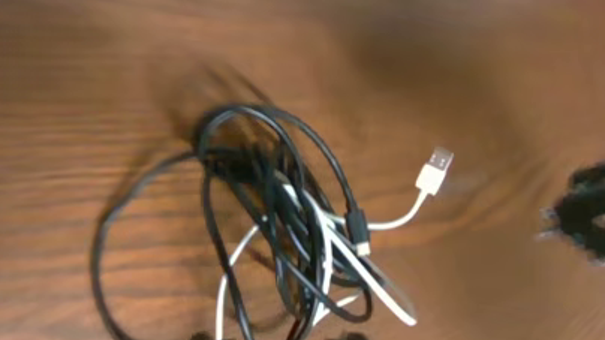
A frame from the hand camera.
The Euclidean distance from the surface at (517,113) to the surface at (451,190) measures 14.8 cm.
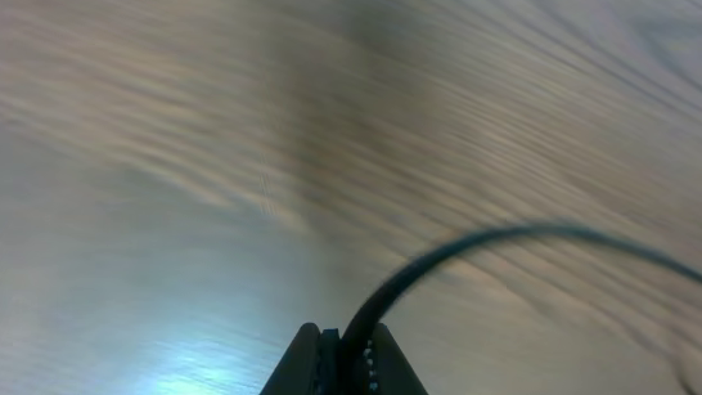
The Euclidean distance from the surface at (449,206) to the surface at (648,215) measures 16.6 cm.
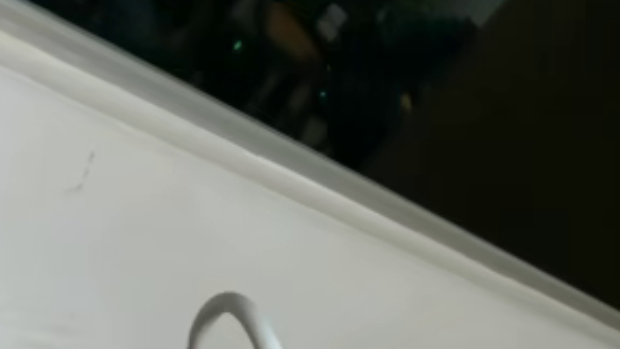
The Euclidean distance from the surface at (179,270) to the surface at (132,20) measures 19.3 cm.
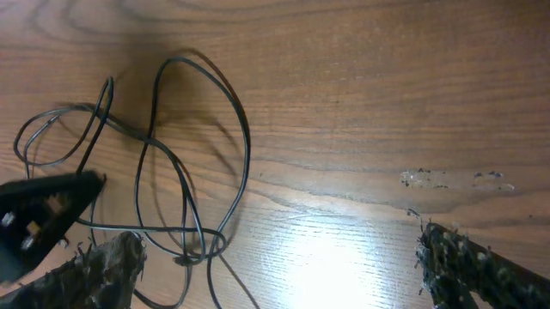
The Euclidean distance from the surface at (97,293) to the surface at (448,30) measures 27.5 cm.
